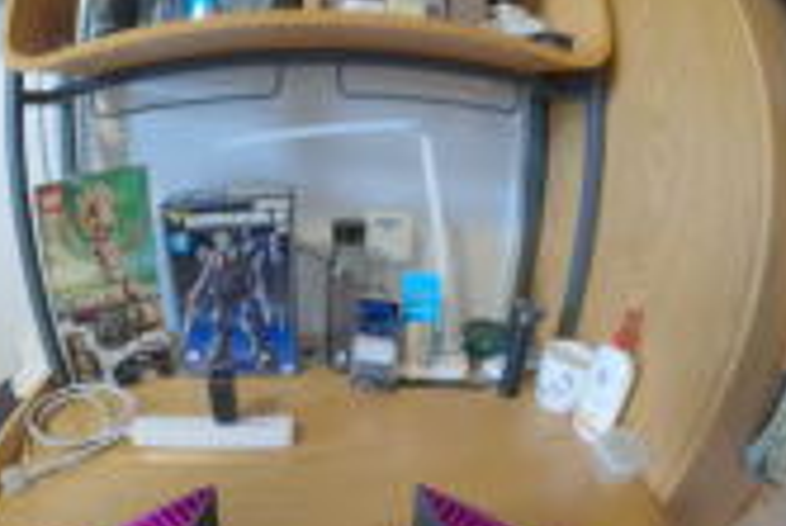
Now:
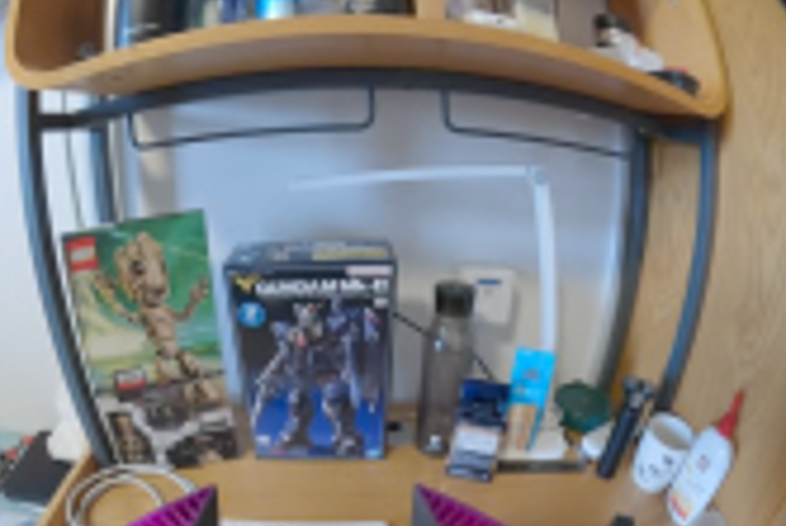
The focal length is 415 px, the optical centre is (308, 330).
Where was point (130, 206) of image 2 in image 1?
[89, 163]
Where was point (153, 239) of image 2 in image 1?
[107, 187]
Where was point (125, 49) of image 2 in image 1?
[91, 42]
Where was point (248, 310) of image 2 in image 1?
[178, 239]
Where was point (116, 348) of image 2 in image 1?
[74, 277]
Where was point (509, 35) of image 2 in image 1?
[379, 17]
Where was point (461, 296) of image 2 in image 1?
[354, 227]
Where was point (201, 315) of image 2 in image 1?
[142, 247]
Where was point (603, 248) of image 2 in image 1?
[503, 198]
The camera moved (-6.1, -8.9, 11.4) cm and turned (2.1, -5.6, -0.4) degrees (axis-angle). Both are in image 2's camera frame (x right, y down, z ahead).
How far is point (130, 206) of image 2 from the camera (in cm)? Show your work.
In image 1: (89, 163)
Lens distortion: too large to triangulate
Depth ≈ 62.4 cm
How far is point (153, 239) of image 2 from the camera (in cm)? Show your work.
In image 1: (107, 187)
Lens distortion: too large to triangulate
Depth ≈ 47.8 cm
